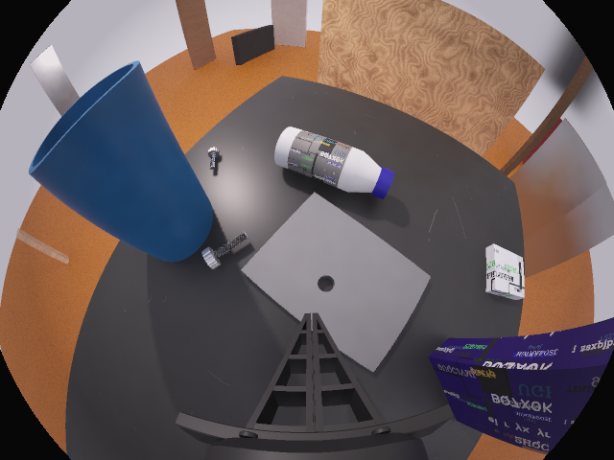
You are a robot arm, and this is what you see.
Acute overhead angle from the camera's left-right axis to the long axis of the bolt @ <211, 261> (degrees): 37°
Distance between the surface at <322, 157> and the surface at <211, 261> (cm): 13.3 centimeters
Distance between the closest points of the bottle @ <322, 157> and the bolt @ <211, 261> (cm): 7.7 centimeters
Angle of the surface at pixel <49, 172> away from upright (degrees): 0°
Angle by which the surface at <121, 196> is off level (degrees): 89°
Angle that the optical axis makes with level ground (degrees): 66°
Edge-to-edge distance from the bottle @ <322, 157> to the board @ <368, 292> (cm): 1.3 centimeters
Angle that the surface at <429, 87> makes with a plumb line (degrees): 0°
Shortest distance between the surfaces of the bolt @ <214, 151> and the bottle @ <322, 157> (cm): 7.4 centimeters
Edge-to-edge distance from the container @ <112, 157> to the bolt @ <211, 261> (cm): 1.2 centimeters
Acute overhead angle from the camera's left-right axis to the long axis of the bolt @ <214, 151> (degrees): 78°
